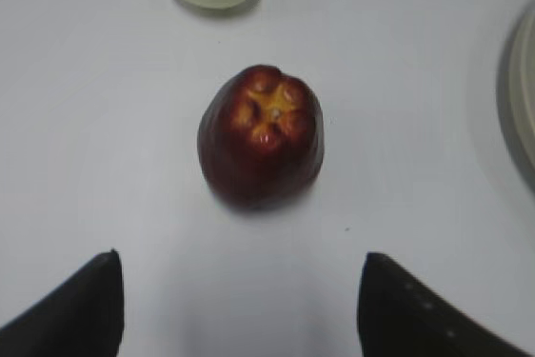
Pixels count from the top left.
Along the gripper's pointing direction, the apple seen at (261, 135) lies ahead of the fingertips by eleven centimetres.
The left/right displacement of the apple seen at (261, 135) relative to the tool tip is one centimetre to the right.
